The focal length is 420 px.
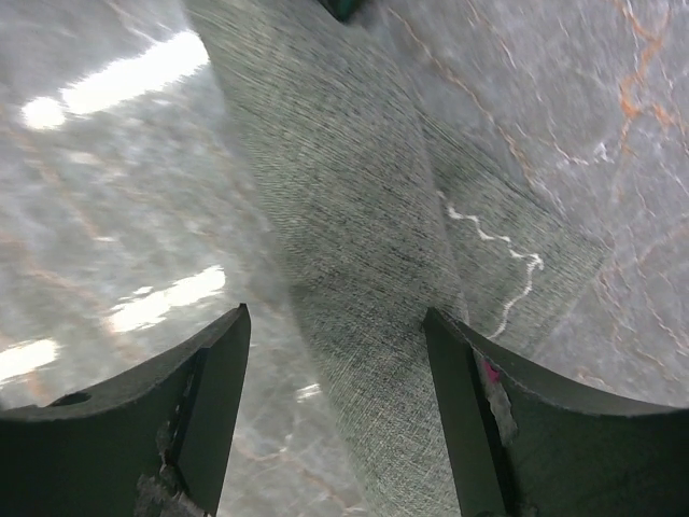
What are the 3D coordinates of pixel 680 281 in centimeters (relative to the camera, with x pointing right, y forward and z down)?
(16.3, 20.1, 1.1)

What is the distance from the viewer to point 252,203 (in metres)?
0.169

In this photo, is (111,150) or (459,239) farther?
(459,239)

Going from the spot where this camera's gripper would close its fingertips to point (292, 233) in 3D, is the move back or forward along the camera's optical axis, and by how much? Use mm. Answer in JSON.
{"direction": "forward", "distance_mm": 20}

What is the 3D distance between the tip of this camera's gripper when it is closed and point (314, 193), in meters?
0.049

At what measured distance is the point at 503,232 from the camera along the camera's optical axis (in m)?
0.184

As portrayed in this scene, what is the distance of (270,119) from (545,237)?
12.8cm

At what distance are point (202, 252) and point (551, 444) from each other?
145 mm

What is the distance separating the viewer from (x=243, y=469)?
0.206m

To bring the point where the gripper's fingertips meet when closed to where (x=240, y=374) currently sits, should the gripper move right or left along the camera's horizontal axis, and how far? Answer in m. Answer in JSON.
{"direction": "left", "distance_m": 0.031}

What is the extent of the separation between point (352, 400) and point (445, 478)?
0.189 feet

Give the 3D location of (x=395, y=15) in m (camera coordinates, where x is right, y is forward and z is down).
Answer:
(0.020, 0.155, -0.090)

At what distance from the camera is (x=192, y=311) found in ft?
0.590

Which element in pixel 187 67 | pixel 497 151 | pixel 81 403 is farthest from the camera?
pixel 497 151

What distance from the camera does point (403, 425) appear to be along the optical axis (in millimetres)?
186

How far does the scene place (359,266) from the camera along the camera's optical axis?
171mm

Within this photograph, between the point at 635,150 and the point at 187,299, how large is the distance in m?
0.202

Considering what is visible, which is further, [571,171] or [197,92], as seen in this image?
[571,171]

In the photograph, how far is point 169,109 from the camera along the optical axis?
0.156 meters

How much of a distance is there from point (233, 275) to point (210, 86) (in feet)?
0.243

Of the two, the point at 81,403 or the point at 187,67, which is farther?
the point at 187,67

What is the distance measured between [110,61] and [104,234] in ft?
0.211

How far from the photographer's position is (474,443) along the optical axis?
0.321 feet

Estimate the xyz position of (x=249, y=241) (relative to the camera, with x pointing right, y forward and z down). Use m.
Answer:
(-0.038, 0.174, -0.007)

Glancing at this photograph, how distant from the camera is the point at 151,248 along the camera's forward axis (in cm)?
17.0

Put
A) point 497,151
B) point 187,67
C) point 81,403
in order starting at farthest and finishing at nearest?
point 497,151, point 187,67, point 81,403

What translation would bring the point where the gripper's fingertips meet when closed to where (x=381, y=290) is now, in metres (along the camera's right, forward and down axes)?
(0.018, 0.025, -0.008)
